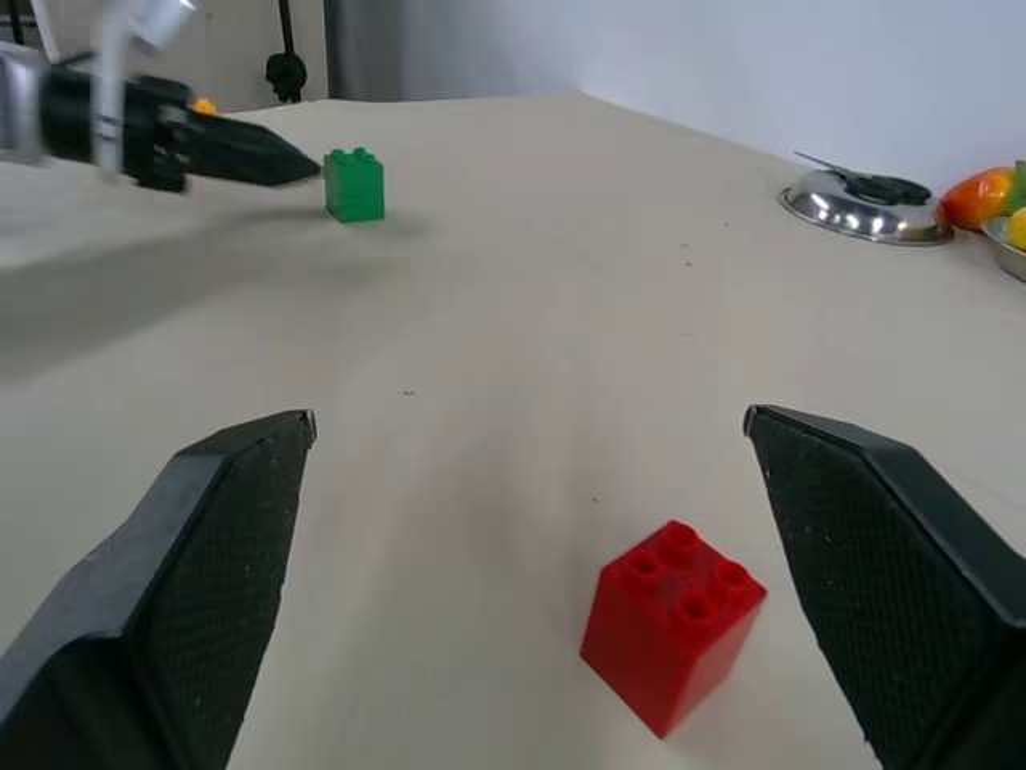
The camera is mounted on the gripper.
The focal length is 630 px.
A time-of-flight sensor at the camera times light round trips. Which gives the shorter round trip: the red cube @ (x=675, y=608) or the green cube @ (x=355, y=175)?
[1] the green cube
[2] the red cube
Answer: 2
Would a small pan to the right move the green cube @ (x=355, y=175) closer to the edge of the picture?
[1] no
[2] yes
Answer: 2
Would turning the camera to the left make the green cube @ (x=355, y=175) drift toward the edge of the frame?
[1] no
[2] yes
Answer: 1
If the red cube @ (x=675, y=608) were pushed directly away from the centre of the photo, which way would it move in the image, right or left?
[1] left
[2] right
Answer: 2
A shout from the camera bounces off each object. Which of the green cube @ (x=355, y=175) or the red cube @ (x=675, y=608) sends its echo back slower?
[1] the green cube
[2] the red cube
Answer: 1
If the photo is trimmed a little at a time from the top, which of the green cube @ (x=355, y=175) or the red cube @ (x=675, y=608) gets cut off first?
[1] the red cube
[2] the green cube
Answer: 2
